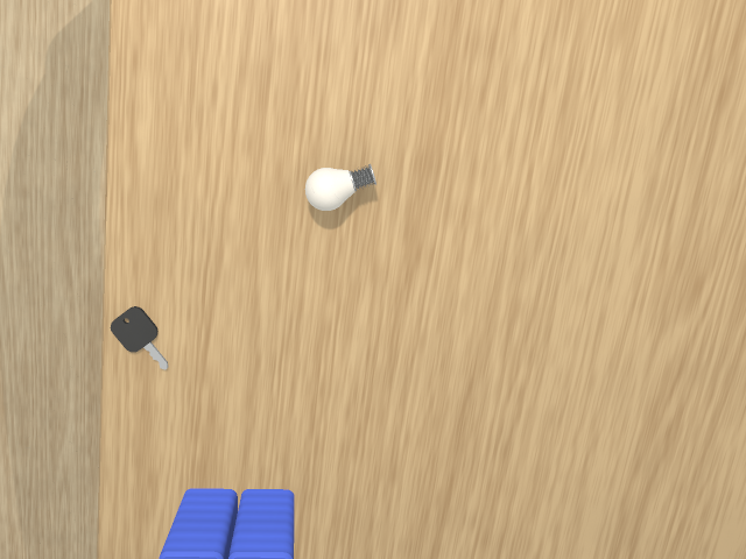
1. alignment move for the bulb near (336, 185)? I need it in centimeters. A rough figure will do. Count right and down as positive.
[3, -7]
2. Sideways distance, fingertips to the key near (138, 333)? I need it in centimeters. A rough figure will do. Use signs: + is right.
-10
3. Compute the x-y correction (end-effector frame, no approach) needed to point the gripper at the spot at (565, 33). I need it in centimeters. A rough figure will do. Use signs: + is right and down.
[17, -16]
